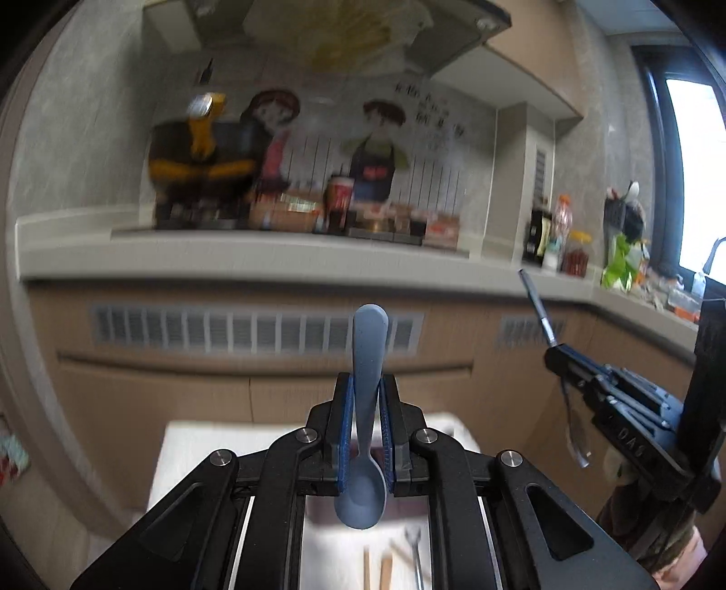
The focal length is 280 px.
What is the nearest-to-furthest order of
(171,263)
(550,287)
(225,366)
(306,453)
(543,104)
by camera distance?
1. (306,453)
2. (171,263)
3. (225,366)
4. (550,287)
5. (543,104)

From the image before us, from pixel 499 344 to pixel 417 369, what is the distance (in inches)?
7.94

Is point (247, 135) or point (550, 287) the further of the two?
point (550, 287)

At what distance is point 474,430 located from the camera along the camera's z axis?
63.9 centimetres

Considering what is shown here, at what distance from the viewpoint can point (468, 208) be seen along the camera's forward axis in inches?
41.51

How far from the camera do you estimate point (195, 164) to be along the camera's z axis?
0.41 m

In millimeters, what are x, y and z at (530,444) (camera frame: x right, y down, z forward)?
(588, 487, 774)

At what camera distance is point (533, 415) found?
0.73 meters

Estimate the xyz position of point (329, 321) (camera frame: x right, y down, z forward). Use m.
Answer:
(-0.053, 0.022, 0.427)

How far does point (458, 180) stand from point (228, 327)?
100.7 cm

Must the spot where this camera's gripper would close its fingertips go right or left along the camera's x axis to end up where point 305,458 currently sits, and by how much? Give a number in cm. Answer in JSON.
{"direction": "left", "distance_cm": 1.7}

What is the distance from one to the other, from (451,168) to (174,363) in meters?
1.10

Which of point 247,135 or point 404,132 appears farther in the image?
point 404,132

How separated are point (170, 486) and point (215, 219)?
0.54 m

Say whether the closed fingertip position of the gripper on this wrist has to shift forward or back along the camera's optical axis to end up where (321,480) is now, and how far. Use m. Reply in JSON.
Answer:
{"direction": "back", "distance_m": 0.066}

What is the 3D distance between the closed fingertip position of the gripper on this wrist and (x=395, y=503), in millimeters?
253

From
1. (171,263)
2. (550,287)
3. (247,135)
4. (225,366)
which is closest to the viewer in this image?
(171,263)

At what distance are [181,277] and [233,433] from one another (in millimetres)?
279

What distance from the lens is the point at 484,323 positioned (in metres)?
0.53

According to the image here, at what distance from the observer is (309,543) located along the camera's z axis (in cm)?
25.5

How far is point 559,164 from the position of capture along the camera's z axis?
850 millimetres

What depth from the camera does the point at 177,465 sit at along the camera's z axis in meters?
0.31

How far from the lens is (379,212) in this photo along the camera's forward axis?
3.157 ft

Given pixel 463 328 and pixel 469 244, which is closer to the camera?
pixel 463 328

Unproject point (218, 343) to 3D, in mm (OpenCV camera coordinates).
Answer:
(-225, 57, 386)

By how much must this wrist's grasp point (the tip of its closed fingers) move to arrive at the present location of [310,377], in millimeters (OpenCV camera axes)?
(-92, 86, 332)

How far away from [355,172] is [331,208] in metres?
0.17
